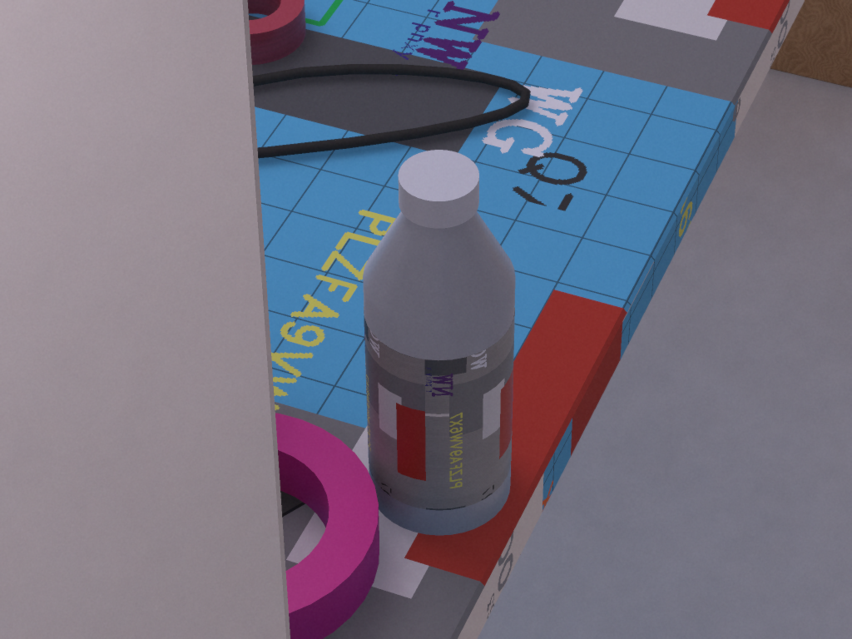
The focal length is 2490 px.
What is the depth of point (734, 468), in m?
2.091
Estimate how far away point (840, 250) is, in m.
2.294
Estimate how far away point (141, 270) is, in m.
0.655
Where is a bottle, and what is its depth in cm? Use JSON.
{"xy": [439, 354], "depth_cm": 94.1}
